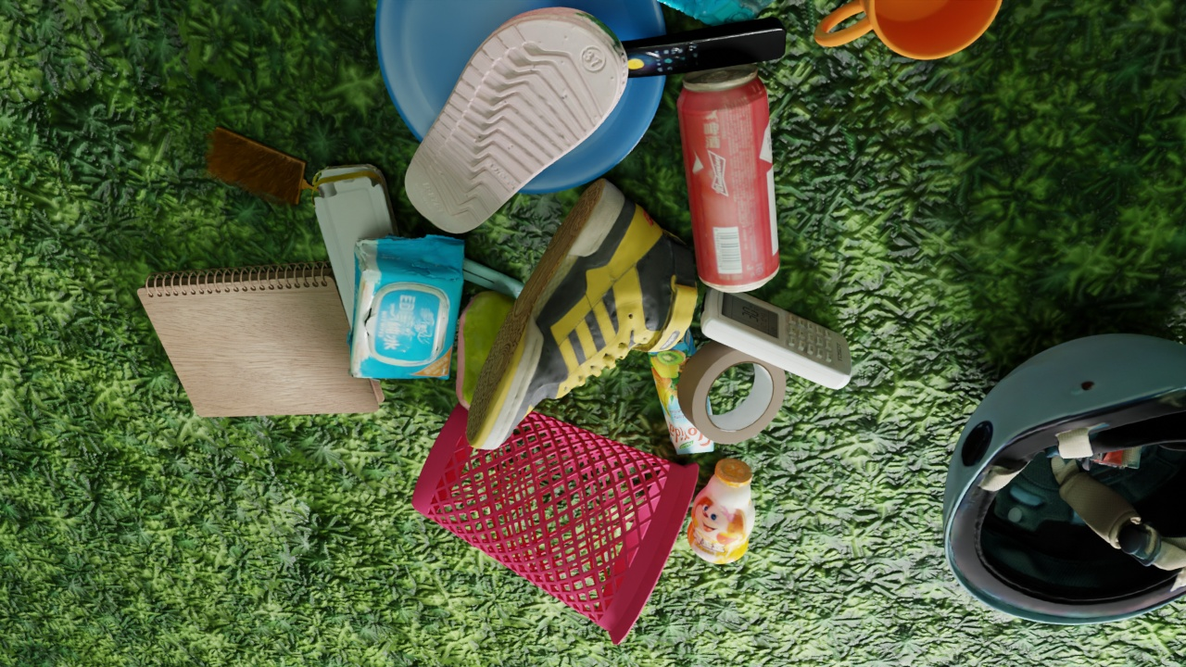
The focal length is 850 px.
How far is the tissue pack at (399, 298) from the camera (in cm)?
74.0
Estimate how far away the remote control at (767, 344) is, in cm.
72.7
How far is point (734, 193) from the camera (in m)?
0.625
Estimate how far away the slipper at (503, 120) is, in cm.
63.5
